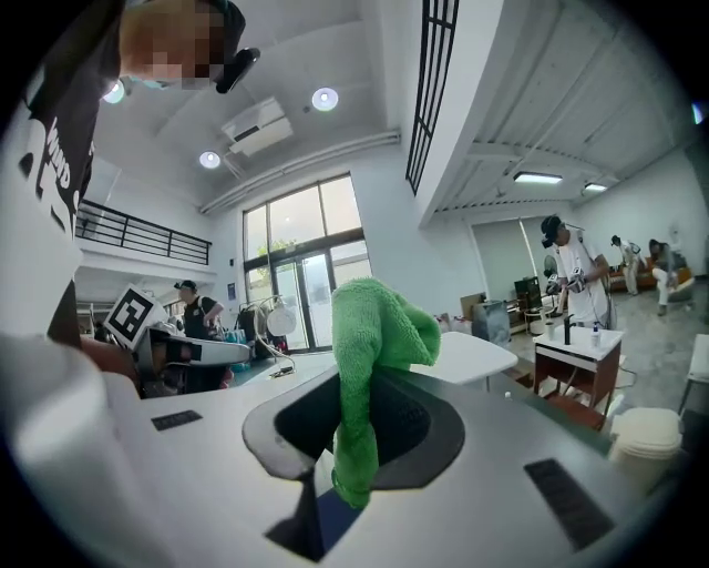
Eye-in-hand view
What's the depth of the surface at (x=464, y=237) in this frame? Answer: 3.22 metres
From this vantage point, how far off is the surface at (x=434, y=399)? Answer: 0.07 metres
Could you estimate how far the surface at (x=307, y=137) is from the camera? Answer: 3.57 metres
Please report the distance between the lens and the surface at (x=391, y=149). Answer: 3.64 metres
How far does the surface at (x=288, y=348) lie from the point of view of this shot? Answer: 3.93 metres
